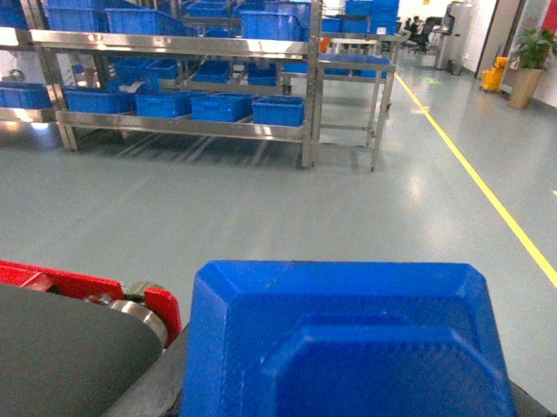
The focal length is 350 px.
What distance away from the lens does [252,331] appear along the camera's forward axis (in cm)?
6.4

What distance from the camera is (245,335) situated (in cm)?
6.4

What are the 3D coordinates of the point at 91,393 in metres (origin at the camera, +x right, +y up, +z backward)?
(-0.186, -0.169, -0.333)

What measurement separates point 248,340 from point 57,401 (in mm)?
346

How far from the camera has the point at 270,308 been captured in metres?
0.065

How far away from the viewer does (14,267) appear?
0.450m

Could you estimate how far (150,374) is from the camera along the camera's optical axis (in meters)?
0.078

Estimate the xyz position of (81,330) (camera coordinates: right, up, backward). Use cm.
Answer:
(-21.7, -12.0, -37.1)

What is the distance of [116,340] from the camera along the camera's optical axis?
14.77 inches

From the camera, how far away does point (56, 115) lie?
8.716ft

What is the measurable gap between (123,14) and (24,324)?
2499 millimetres

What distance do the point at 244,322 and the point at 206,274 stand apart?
1.5 cm

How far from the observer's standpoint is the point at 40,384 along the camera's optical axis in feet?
1.037

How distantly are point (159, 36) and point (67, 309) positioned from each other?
7.687ft

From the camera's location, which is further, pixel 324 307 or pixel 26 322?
pixel 26 322

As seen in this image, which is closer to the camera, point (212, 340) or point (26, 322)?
point (212, 340)

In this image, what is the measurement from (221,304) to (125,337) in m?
0.375

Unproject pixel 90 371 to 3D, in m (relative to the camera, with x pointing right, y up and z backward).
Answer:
(-0.192, -0.151, -0.343)

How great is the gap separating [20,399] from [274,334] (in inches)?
13.84

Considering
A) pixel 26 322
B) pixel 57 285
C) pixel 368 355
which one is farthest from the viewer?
pixel 57 285

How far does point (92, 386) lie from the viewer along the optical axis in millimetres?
337

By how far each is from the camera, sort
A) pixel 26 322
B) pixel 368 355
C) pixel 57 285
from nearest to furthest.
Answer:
pixel 368 355
pixel 26 322
pixel 57 285

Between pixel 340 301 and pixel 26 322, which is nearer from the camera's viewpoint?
pixel 340 301
